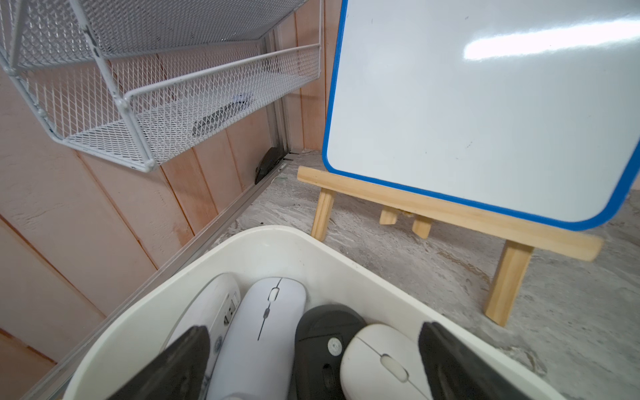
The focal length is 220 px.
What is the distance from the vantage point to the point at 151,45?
0.233 metres

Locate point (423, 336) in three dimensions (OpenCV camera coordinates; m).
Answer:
(0.045, 0.051, 0.092)

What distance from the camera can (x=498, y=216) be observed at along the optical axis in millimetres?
153

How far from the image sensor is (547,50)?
0.139m

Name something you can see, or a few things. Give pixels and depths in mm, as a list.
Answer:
- whiteboard [485,121]: 160 mm
- tabletop [415,276]: 226 mm
- wooden easel [450,212]: 166 mm
- storage box [270,242]: 192 mm

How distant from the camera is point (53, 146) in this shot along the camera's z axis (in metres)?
0.200

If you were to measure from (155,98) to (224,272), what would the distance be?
12.8 cm

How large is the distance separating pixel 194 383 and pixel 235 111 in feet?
0.680

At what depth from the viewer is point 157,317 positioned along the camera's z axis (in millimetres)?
158

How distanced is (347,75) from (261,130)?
29.1 centimetres

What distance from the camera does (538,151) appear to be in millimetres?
148

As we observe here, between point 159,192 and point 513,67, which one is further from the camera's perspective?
point 159,192

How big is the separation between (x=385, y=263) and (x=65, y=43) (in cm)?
33.2

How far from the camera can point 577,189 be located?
0.142m

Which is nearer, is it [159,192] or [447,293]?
[447,293]

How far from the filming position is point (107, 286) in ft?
0.849

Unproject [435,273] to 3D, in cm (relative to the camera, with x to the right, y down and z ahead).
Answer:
(12.3, 6.5, 22.7)

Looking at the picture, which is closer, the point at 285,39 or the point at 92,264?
the point at 92,264
